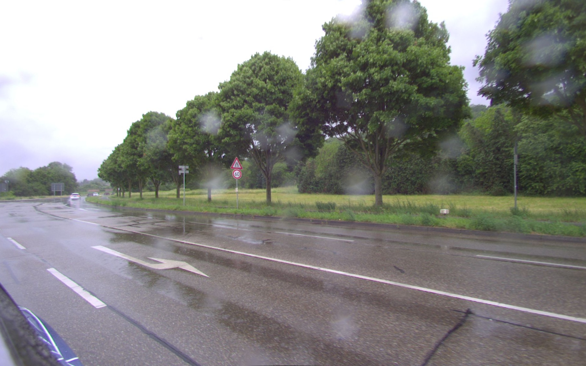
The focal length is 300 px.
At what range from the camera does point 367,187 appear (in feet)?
165

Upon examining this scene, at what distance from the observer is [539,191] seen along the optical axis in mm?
33668

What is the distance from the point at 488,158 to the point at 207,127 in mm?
36093

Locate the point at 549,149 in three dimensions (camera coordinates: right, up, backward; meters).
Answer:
(28.07, 3.40, -32.75)

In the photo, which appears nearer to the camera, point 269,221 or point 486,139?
point 269,221

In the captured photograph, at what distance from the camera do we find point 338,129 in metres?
20.3

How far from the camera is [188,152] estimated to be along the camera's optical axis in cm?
2891

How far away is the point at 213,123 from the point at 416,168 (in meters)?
34.3

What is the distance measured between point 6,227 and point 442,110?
64.3ft

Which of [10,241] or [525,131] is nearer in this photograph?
[10,241]

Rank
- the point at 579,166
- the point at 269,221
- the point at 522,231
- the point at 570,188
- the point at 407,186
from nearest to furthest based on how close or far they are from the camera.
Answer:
the point at 522,231 → the point at 269,221 → the point at 579,166 → the point at 570,188 → the point at 407,186

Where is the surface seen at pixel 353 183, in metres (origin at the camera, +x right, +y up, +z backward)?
(11.28, -0.18, -52.90)

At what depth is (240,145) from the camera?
27007 mm

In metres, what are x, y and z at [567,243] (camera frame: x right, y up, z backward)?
(7.50, -1.60, -8.18)

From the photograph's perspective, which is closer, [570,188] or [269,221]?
[269,221]

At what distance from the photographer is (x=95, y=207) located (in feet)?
141

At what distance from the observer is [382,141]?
16.9 m

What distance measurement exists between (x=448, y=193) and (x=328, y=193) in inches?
803

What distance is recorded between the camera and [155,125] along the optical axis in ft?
144

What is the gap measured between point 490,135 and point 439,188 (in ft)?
30.5

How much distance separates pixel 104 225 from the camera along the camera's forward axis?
13632 millimetres

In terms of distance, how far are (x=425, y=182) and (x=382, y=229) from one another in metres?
36.7

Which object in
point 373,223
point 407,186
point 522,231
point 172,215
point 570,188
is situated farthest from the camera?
point 407,186
